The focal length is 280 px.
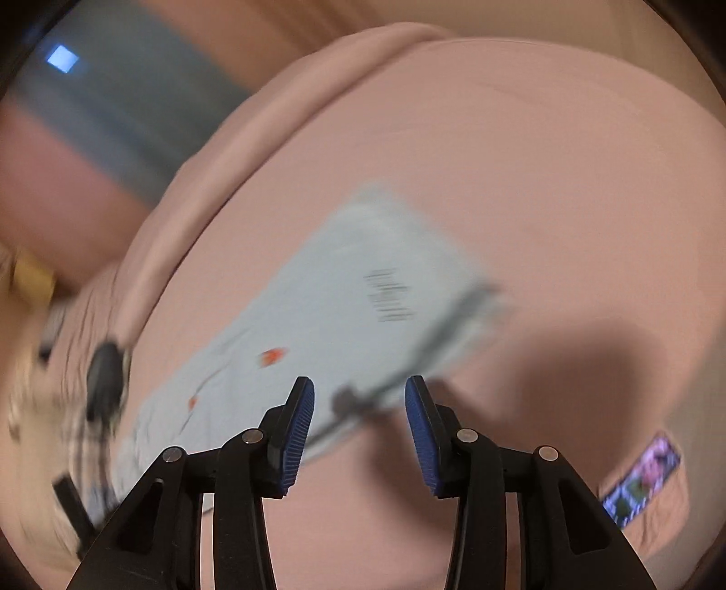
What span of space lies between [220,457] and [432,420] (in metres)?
0.07

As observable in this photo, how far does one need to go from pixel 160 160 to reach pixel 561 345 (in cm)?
159.4

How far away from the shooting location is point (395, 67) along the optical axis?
16.59 inches

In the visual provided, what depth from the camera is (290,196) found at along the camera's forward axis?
13.77 inches

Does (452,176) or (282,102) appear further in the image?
(282,102)

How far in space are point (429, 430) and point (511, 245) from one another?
0.389 feet

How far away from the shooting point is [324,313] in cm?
20.7

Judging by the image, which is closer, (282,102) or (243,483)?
(243,483)

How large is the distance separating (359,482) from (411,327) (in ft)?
0.31

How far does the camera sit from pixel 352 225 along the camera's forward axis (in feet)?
0.78

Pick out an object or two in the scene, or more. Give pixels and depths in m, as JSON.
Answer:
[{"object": "pants", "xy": [344, 317], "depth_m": 0.194}]

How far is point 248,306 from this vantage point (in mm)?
283

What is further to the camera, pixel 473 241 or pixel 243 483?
pixel 473 241

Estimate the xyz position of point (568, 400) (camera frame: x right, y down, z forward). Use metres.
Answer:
(0.092, 0.041, 0.095)

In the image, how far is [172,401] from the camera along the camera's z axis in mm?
311

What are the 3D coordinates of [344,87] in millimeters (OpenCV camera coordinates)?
(-39, -485, 479)

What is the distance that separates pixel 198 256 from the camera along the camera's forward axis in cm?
51.5

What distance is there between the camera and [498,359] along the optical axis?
12.4cm
